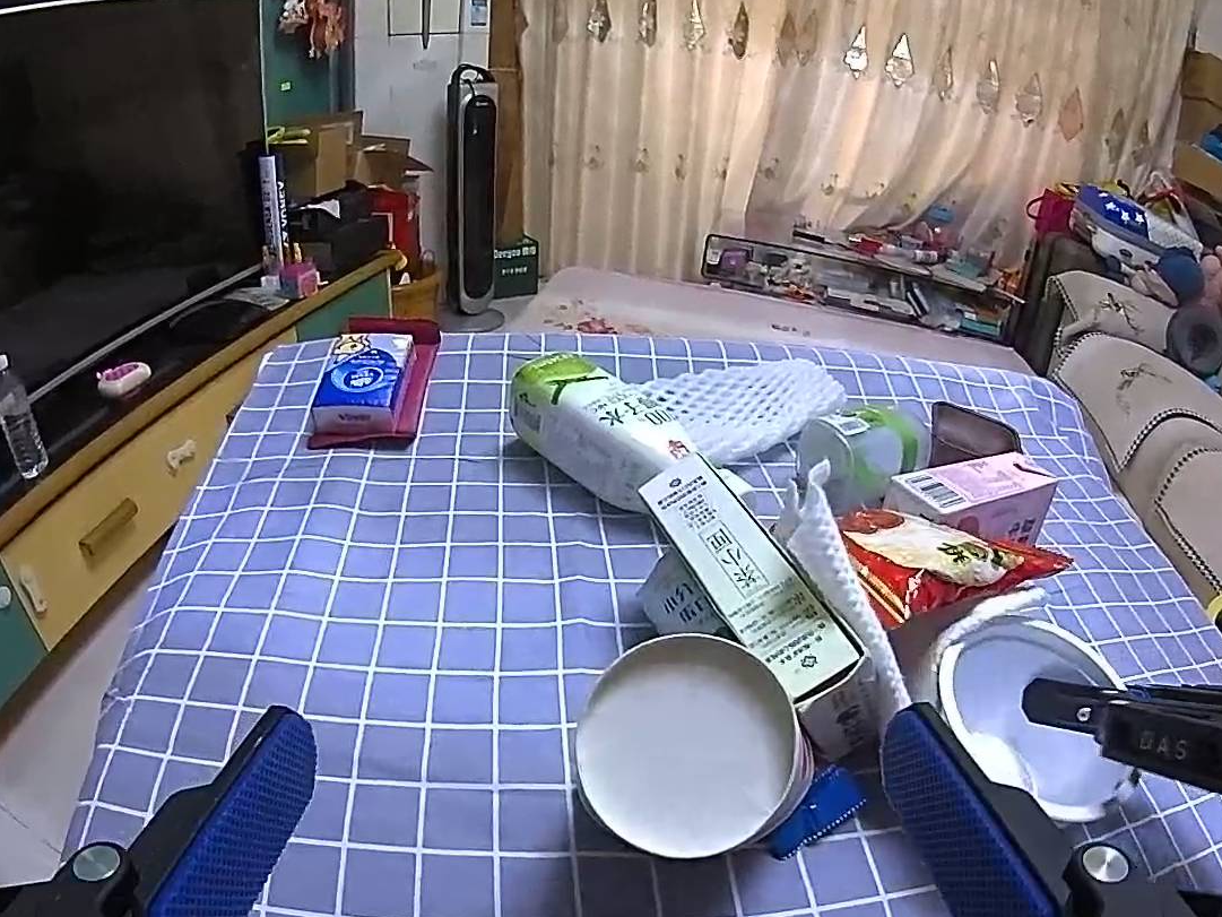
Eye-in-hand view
closer to camera (the white bottle at <7, 394> vs the pink strawberry carton): the pink strawberry carton
the paper cup at <692, 751> grip opening: 2.1 in
